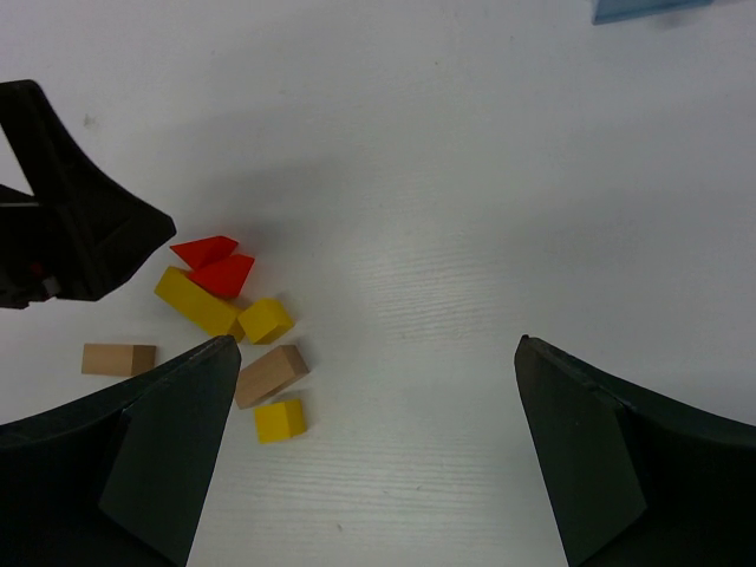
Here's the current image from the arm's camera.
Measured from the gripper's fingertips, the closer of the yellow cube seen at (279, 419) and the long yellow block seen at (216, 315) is the yellow cube.
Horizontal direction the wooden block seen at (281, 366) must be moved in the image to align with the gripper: right.
